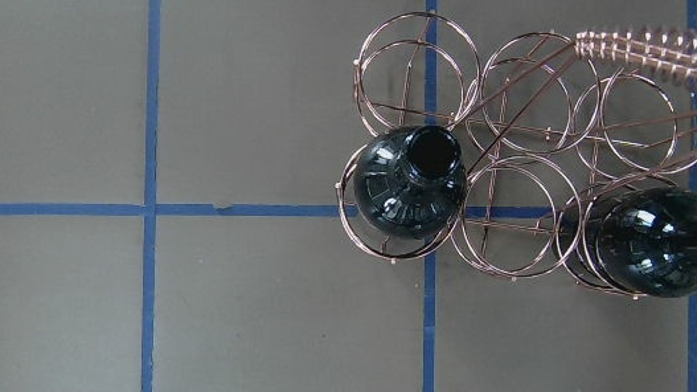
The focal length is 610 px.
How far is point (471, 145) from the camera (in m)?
0.540
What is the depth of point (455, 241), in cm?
53.7
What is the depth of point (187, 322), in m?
0.529
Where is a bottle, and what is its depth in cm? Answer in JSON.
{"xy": [411, 171], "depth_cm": 28.6}
